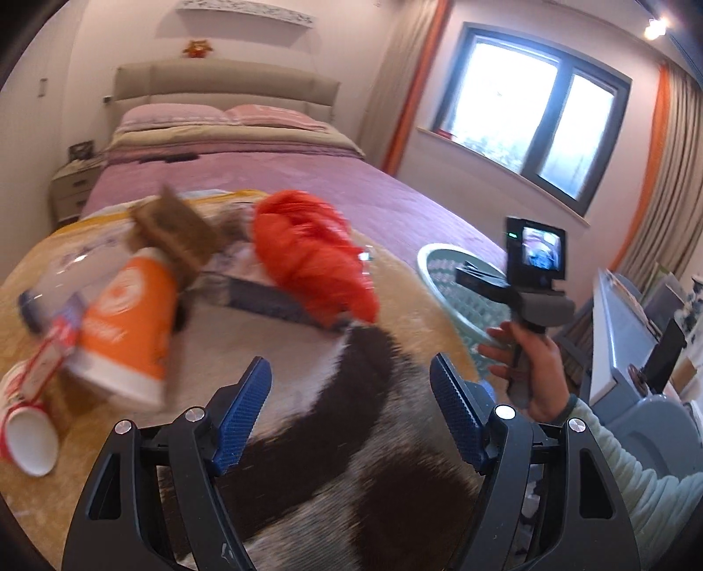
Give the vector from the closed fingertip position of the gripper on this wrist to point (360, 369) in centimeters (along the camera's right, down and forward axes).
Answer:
(0.6, 2.9, 8.1)

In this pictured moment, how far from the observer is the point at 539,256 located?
0.252 meters

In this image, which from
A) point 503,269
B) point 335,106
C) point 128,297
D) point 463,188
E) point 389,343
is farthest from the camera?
point 335,106

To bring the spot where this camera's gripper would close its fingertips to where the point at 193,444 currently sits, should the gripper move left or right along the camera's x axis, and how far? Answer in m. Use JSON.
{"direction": "left", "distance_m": 0.046}

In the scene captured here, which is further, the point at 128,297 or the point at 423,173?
the point at 423,173

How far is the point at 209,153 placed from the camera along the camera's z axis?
115.8 cm

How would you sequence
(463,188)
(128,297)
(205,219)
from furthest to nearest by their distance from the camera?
1. (463,188)
2. (205,219)
3. (128,297)

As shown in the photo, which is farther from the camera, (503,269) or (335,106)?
(335,106)

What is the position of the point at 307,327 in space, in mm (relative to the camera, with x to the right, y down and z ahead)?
(-38, 32, 228)

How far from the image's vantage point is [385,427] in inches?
7.02

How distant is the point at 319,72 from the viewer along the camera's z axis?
1.825 m

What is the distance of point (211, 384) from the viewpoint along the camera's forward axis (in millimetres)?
162

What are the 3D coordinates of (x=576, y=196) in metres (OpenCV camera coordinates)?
(1.548, -0.646, 1.300)

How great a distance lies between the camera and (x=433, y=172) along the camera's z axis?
2069 millimetres

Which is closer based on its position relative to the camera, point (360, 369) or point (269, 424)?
point (269, 424)

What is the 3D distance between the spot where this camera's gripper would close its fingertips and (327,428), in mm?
71

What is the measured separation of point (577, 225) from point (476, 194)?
0.822 metres

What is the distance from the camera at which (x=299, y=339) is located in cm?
21.7

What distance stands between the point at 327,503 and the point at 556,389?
0.275 meters

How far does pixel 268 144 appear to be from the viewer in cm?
137.5

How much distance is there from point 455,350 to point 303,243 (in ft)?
0.603

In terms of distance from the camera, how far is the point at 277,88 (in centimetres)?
163.0

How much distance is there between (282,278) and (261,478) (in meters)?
0.131

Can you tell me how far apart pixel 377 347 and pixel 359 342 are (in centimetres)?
1.7

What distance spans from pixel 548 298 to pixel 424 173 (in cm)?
219.6

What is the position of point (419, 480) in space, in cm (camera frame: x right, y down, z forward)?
(4.7, 13.1, 14.9)

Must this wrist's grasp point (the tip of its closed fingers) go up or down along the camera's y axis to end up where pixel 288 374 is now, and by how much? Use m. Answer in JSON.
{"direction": "down", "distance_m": 0.028}
